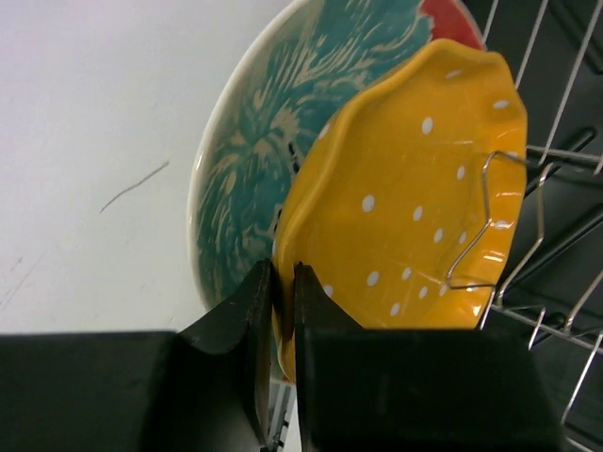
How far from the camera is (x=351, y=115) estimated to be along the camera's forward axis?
0.441 feet

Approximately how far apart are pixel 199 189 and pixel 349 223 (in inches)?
2.66

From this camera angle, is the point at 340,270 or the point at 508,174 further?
the point at 508,174

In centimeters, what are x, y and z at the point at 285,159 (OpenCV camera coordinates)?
(-0.9, -3.0, 16.6)

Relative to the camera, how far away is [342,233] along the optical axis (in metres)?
0.165

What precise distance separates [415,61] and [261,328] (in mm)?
122

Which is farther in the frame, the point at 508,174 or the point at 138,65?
the point at 138,65

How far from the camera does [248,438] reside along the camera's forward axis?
0.081m

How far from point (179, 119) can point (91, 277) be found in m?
0.166

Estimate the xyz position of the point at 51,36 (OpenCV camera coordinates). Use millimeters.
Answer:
(-179, -135, 259)

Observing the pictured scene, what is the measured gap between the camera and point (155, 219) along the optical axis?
361 millimetres

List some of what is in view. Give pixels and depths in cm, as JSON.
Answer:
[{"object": "red plate", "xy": [452, 23], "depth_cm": 18.7}, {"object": "yellow plate", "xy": [415, 217], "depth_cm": 19.4}]

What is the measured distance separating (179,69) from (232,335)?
321 millimetres

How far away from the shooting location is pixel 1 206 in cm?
26.6

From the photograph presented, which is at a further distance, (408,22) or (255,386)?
(408,22)

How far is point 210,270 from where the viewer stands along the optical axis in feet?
0.486

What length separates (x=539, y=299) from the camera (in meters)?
0.262

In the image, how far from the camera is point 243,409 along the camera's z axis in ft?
0.242
